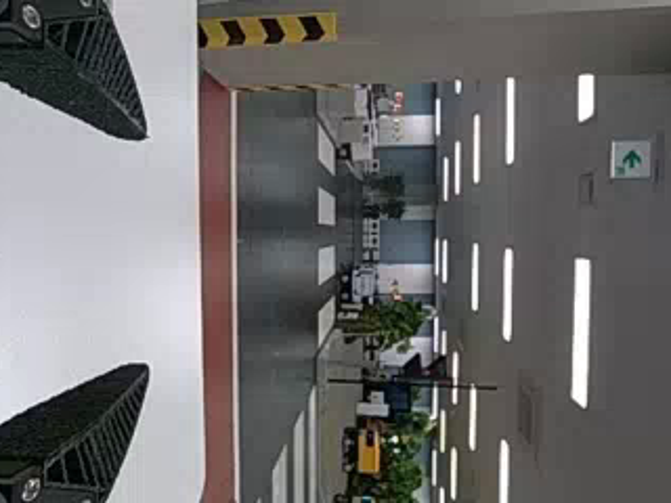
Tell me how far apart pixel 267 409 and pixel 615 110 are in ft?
11.858

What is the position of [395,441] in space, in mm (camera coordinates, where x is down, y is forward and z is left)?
(3853, 9250, -1209)

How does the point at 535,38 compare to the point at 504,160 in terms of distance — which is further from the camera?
the point at 504,160

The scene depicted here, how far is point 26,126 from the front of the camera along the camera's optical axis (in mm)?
306

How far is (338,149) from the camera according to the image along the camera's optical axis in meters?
8.166

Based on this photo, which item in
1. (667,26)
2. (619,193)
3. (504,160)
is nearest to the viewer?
(667,26)

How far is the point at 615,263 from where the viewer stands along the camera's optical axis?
3362 mm

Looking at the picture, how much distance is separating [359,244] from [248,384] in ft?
19.813

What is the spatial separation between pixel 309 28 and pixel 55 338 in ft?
6.878

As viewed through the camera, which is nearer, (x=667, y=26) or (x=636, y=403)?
(x=667, y=26)

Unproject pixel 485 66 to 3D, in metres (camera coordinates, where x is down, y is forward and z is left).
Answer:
(-1.031, 2.526, -0.831)

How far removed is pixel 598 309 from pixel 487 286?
12.801ft

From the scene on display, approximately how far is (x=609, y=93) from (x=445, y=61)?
1761mm

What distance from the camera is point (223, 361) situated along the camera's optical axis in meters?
2.942

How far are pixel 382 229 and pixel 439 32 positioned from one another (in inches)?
281.54

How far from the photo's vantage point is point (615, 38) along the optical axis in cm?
218.6

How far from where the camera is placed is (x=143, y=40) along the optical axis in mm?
446

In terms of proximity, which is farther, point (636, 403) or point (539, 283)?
point (539, 283)

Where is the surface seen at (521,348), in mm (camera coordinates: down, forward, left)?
(1235, 5790, -2346)

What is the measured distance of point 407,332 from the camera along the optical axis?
8634mm

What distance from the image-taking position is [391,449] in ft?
30.158

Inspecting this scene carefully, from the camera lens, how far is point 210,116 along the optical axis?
2750mm

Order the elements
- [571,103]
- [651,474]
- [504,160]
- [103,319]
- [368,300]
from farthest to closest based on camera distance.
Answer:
[368,300]
[504,160]
[571,103]
[651,474]
[103,319]
